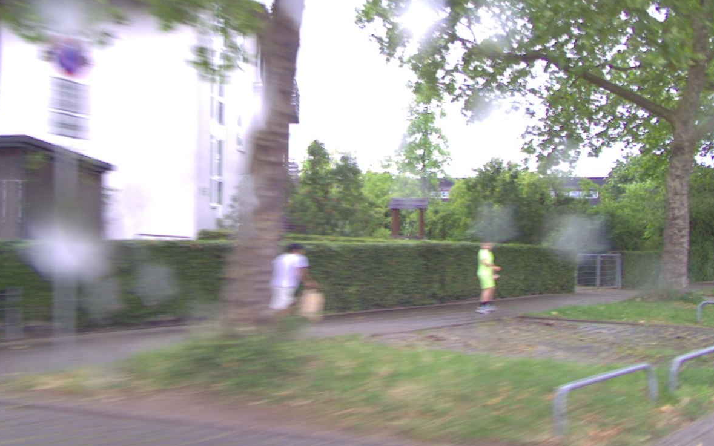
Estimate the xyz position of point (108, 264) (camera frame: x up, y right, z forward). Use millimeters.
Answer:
(-608, -3827, 8938)

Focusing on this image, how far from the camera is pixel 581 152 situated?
90.1 ft

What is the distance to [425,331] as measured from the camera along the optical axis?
33.8ft

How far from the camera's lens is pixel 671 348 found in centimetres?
961

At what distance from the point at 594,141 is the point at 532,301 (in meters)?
13.5

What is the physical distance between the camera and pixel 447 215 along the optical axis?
110 ft

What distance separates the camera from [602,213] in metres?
26.6

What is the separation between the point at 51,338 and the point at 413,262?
8.38 m

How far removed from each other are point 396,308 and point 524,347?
452 cm

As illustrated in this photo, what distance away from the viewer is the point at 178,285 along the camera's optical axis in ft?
32.0

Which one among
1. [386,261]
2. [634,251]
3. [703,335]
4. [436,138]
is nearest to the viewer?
[703,335]

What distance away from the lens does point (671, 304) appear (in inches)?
606

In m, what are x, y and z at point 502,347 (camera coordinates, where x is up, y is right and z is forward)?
(-1.83, 2.19, 9.30)

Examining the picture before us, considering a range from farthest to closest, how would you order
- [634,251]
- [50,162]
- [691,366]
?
[634,251], [50,162], [691,366]

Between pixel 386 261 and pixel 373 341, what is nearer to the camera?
pixel 373 341

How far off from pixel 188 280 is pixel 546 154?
18538 millimetres

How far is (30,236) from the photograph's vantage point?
9504mm

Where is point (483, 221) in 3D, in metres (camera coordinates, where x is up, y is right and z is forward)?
(0.01, 4.02, 19.83)

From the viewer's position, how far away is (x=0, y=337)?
7.95 meters

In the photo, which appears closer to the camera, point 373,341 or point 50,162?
point 373,341

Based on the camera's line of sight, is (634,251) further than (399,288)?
Yes

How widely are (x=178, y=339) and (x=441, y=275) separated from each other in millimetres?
9228

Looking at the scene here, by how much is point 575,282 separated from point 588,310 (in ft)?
35.1
